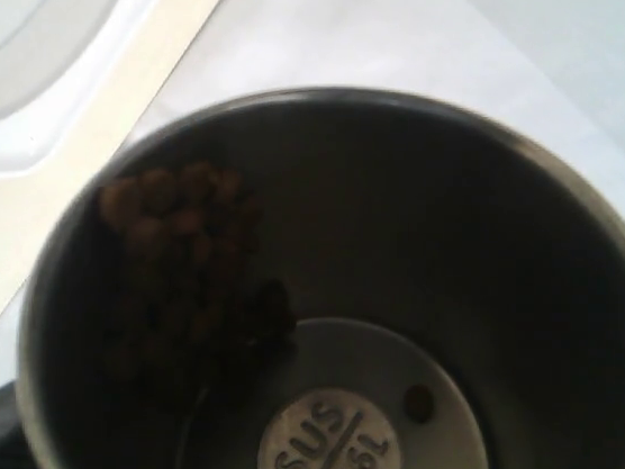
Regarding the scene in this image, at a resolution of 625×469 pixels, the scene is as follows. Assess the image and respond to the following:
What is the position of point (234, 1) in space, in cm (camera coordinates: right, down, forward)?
(-8.1, -24.1, 57.2)

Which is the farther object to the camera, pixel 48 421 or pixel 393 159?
pixel 393 159

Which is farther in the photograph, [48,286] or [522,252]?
[522,252]

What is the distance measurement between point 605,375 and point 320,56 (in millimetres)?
520

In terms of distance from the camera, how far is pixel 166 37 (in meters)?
0.548

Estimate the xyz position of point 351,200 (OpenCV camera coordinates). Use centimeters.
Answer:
(0.8, -0.7, 11.3)

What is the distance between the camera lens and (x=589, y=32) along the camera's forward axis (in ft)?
1.677

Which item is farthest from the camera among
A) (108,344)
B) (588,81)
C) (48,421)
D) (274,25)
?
(274,25)

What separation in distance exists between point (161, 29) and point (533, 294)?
511mm

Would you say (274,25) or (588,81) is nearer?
(588,81)

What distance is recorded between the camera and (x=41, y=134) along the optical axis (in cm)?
46.5

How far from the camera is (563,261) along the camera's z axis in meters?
0.090

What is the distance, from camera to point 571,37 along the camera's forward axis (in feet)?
1.688

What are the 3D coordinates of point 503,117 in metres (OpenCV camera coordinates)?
(0.185, -0.113, 0.535)

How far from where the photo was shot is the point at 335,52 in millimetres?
556

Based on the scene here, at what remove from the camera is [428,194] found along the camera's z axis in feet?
0.346

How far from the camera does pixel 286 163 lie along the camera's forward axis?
0.353 feet

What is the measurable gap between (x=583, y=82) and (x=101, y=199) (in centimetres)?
53.5

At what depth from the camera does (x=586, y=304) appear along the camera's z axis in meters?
0.087

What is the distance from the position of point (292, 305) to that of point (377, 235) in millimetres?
25

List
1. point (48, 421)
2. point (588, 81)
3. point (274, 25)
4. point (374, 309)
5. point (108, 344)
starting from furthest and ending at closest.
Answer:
point (274, 25) → point (588, 81) → point (374, 309) → point (108, 344) → point (48, 421)
